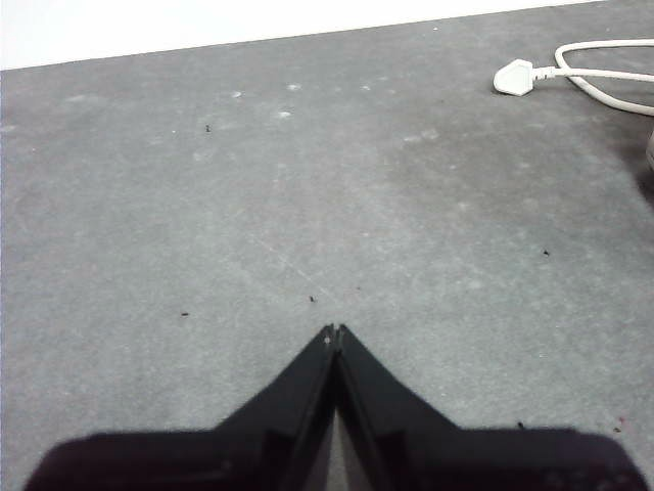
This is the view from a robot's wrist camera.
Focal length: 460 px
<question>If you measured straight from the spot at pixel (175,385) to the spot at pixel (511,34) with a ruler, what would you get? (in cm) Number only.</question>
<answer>61.4</answer>
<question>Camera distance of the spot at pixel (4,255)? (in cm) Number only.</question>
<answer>32.7</answer>
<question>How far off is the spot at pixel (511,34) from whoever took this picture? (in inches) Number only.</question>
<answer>24.6</answer>
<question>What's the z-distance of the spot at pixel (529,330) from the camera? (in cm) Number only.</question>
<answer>24.5</answer>
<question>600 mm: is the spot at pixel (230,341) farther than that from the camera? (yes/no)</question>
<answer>No.</answer>
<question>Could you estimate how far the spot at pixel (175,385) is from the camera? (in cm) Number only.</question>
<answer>23.5</answer>
